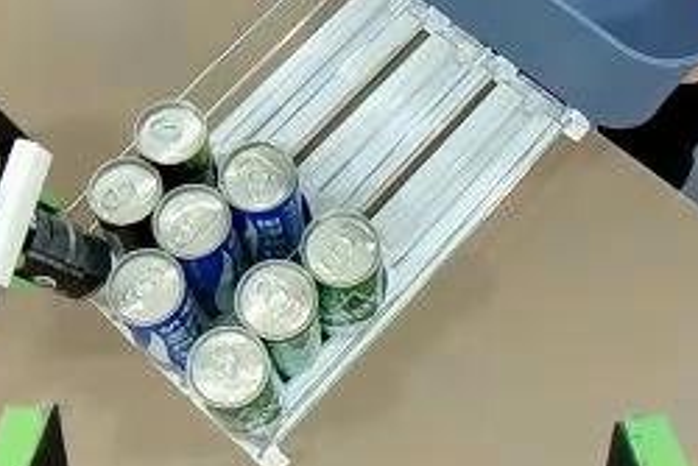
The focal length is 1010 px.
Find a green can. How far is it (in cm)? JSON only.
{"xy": [342, 249], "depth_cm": 63.3}
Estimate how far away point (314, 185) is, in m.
0.801
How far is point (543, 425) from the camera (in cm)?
71.4
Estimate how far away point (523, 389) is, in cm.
72.8
